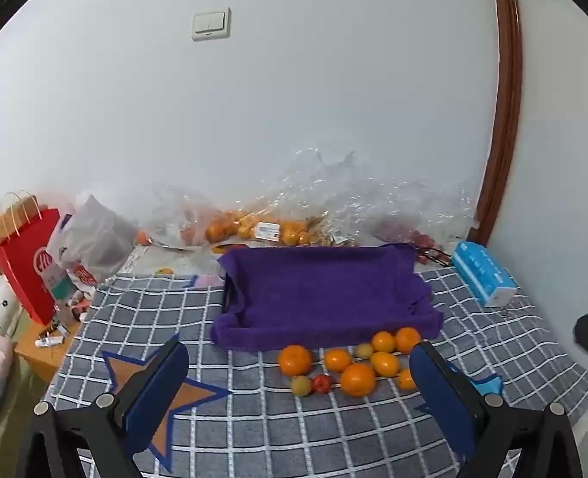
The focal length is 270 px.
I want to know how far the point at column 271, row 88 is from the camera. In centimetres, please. 53.5
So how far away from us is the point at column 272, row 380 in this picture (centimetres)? 29.3
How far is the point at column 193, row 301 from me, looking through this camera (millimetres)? 411
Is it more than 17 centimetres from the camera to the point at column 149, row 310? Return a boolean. true
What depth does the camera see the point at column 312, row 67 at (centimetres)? 51.5
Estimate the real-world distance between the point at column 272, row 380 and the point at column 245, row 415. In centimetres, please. 5.9
